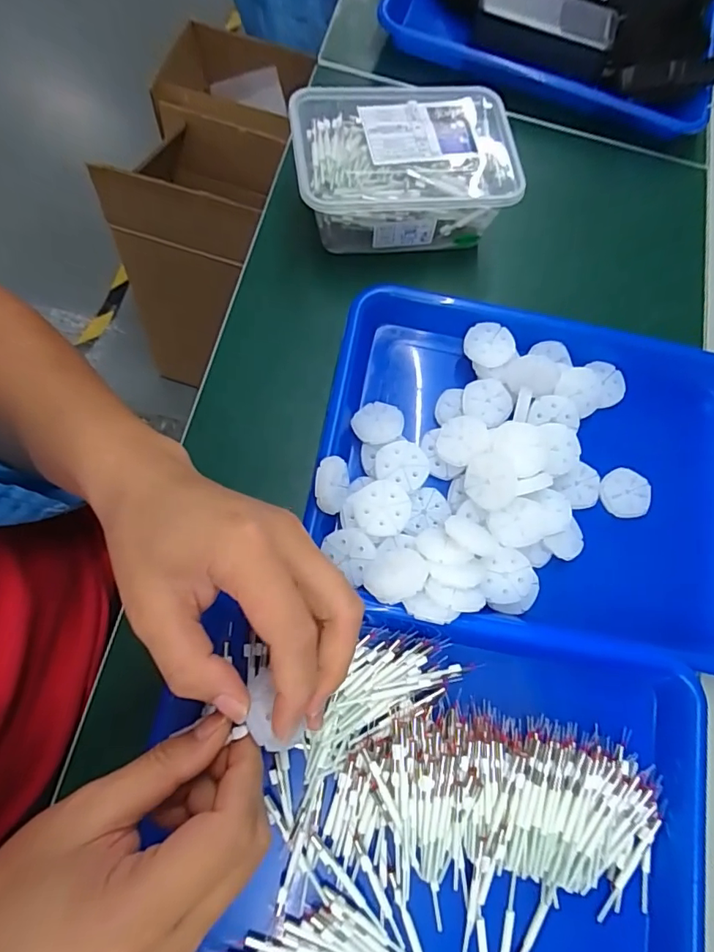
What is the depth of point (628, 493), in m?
0.372
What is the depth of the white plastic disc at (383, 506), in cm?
33.5
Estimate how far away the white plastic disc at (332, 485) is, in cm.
33.1
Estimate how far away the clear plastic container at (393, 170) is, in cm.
41.1
